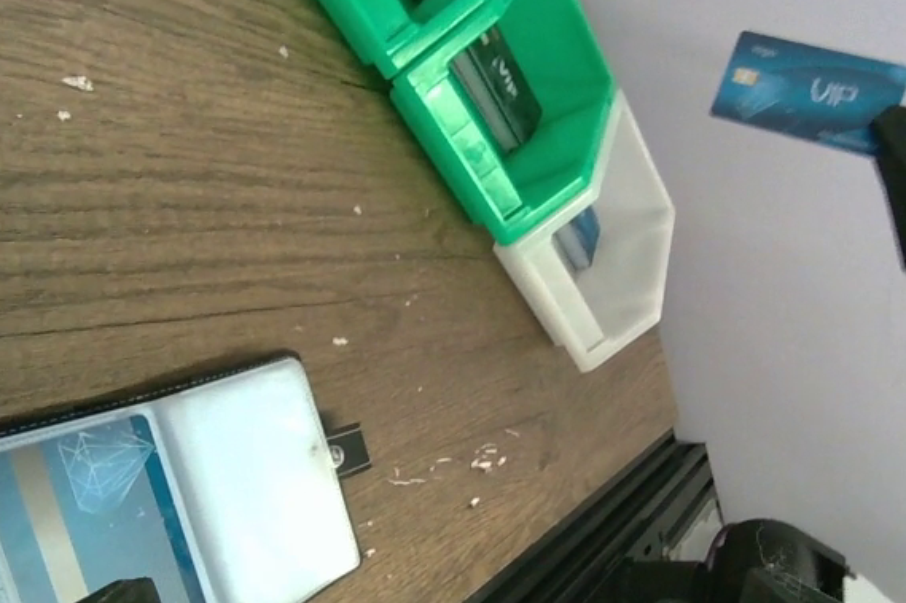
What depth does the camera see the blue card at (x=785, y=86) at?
31.9 centimeters
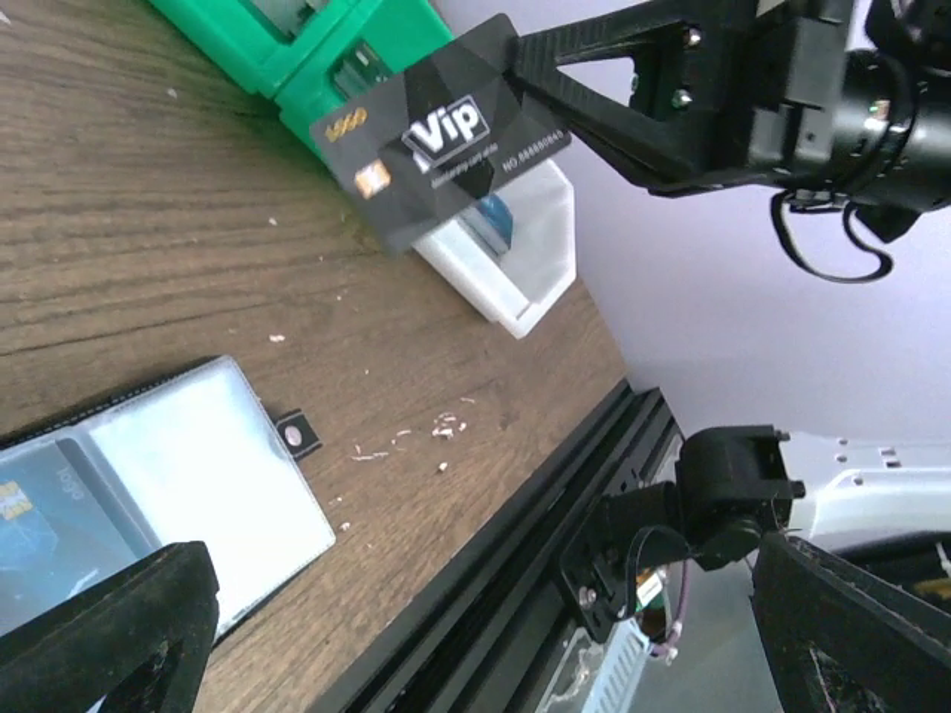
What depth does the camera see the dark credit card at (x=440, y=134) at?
21.2 centimeters
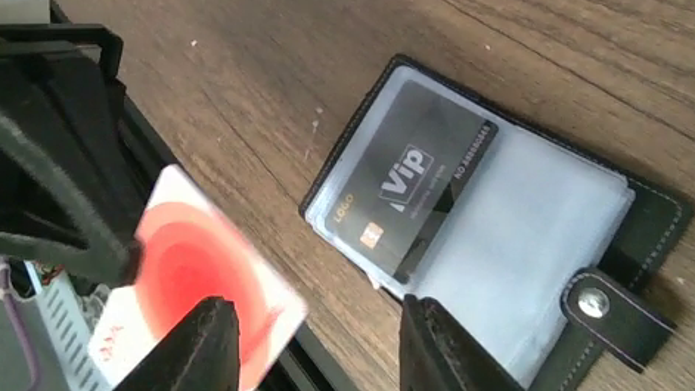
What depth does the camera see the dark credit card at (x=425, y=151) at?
27.4 centimeters
